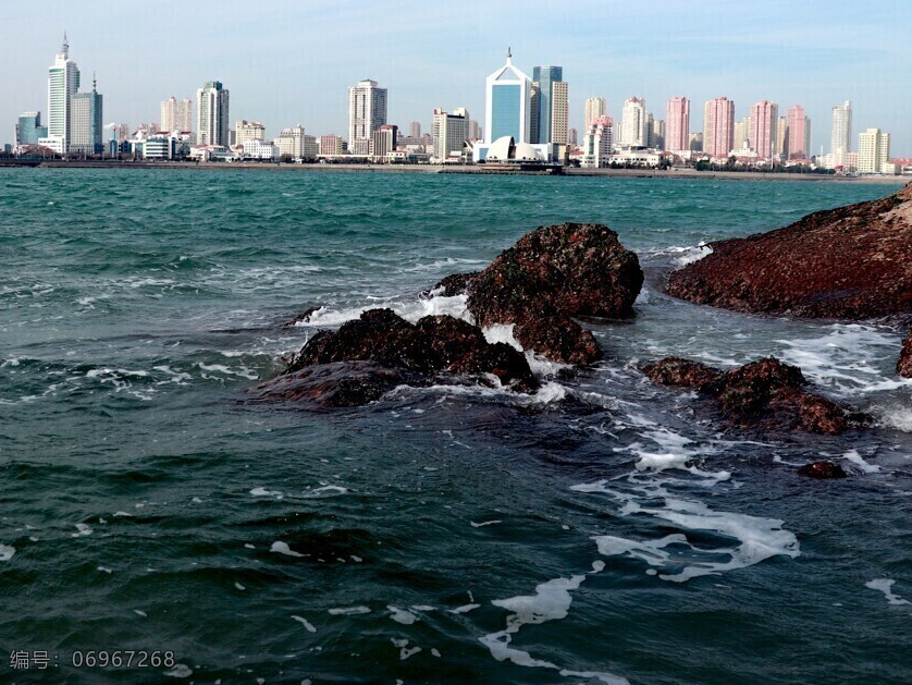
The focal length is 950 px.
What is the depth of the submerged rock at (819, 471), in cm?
757.8
